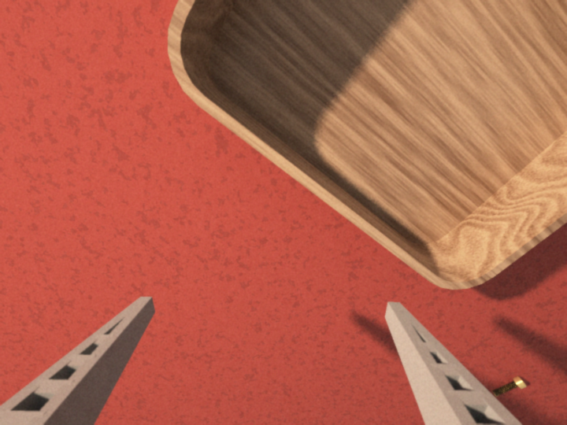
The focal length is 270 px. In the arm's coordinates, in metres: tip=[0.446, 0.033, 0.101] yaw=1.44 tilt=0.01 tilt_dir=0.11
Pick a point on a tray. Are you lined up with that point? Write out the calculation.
Tray: pixel (398, 115)
Going straight down, the gripper lands at: (276, 225)
Error right in the picture: about 0.062 m
Error up in the picture: about 0.065 m
Picture right, in the arm's axes = (cos(yaw), sin(yaw)) = (cos(1.44), sin(1.44)) = (0.130, 0.991)
Picture up, in the arm's axes = (-sin(yaw), cos(yaw)) = (-0.991, 0.130)
Move = error right * picture right + error up * picture up = 0.062 * (0.130, 0.991) + 0.065 * (-0.991, 0.130) = (-0.056, 0.070) m
Goal = tip + move = (0.446, 0.033) + (-0.056, 0.070) = (0.390, 0.103) m
Length of the move = sqrt((-0.056)^2 + 0.070^2) = 0.090 m
Lined up (within 0.02 m)? 0.090 >= 0.02, so no
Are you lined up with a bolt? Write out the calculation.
Bolt: pixel (509, 386)
Going straight down, the gripper lands at: (276, 225)
Error right in the picture: about 0.184 m
Error up in the picture: about -0.135 m
Picture right, in the arm's axes = (cos(yaw), sin(yaw)) = (cos(1.44), sin(1.44)) = (0.130, 0.991)
Picture up, in the arm's axes = (-sin(yaw), cos(yaw)) = (-0.991, 0.130)
Move = error right * picture right + error up * picture up = 0.184 * (0.130, 0.991) + (-0.135) * (-0.991, 0.130) = (0.158, 0.165) m
Goal = tip + move = (0.446, 0.033) + (0.158, 0.165) = (0.604, 0.198) m
Length of the move = sqrt(0.158^2 + 0.165^2) = 0.228 m
Lined up (within 0.02 m)? 0.228 >= 0.02, so no
